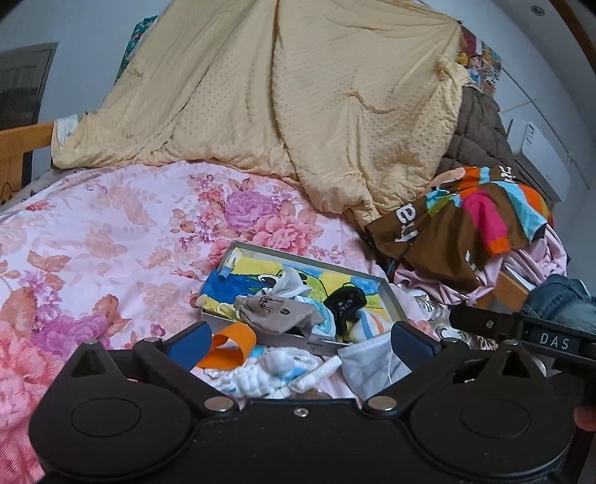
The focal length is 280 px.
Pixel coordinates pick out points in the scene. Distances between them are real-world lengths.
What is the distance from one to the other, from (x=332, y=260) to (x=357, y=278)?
0.08 metres

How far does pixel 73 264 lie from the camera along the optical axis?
0.27 meters

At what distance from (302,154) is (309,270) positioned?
1.149ft

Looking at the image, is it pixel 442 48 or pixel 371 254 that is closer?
pixel 371 254

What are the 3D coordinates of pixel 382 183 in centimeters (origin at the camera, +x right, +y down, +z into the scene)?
(23.9, -21.7, 78.3)

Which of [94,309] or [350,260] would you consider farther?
[350,260]

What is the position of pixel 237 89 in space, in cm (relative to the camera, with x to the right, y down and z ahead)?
(-20.1, -52.4, 74.4)

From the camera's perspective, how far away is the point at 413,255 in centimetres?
62.1

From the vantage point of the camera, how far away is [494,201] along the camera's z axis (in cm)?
56.2

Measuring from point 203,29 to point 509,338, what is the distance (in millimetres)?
1214

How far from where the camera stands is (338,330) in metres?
0.40

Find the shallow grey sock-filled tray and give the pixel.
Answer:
(373,301)

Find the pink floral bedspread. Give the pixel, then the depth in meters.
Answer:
[112,238], 0.375 meters

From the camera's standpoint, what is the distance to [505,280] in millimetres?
530

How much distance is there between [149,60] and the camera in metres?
0.72

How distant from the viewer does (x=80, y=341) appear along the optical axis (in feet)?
0.69

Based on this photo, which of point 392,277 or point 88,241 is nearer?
point 88,241

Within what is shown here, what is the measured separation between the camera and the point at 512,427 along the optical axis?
0.131 feet

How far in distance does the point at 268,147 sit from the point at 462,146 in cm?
59.3
